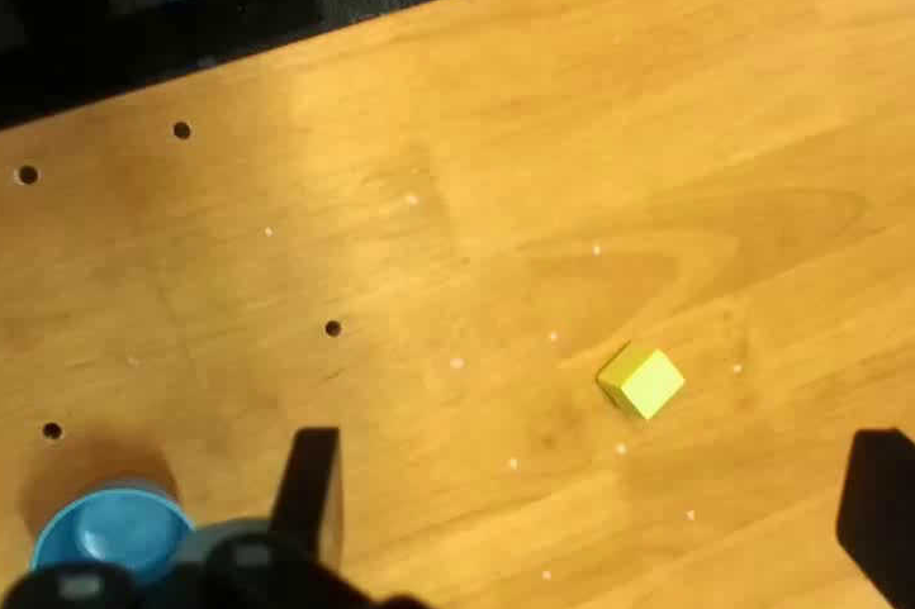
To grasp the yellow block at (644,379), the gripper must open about 4.3 cm.
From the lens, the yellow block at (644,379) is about 55.9 cm away.
